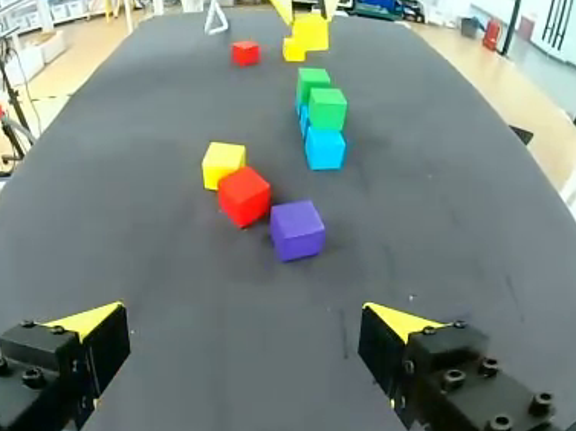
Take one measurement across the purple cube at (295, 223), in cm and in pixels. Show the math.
Real span ≈ 4.2 cm
Endpoints: (291, 202), (303, 259)
Span in pixels = √((303 − 291)² + (259 − 202)²) = 58 px
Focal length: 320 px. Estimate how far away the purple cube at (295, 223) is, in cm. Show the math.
Depth = focal length × real span ÷ span in pixels = 320 × 4.2 ÷ 58 = 23.2 cm
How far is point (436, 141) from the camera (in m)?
0.342
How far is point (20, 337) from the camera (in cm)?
6.2
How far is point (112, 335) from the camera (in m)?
0.090
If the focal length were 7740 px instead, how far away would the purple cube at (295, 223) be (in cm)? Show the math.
Depth = focal length × real span ÷ span in pixels = 7740 × 4.2 ÷ 58 = 560.5 cm
